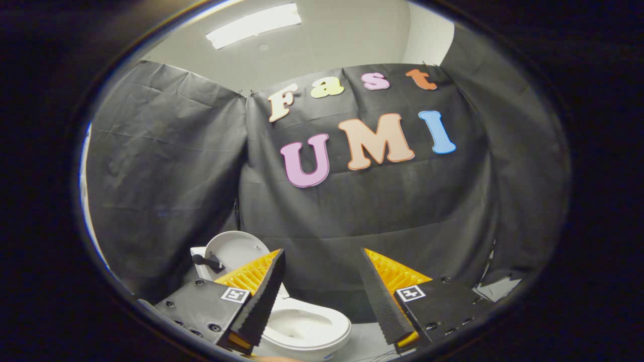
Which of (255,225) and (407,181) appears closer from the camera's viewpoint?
(407,181)

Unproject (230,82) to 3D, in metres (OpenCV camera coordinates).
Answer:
(-0.778, -0.984, 0.897)

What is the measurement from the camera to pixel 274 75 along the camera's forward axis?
40.03 inches

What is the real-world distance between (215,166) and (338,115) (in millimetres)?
762

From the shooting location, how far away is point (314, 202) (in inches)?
31.34

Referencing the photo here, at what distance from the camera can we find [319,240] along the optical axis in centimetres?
75.5

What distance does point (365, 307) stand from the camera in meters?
0.61

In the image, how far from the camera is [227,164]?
84.3 cm

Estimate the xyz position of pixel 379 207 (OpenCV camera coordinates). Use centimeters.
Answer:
(23.8, 10.4, 70.1)

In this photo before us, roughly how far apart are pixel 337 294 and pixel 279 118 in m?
1.22

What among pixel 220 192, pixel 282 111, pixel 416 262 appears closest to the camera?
pixel 416 262

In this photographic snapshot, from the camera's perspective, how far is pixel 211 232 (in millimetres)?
693

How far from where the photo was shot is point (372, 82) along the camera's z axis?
2.660 ft

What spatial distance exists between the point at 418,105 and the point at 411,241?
824 mm

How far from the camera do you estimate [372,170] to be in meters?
0.73

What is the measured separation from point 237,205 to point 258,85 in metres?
1.18

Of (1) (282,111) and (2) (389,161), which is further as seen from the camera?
(1) (282,111)
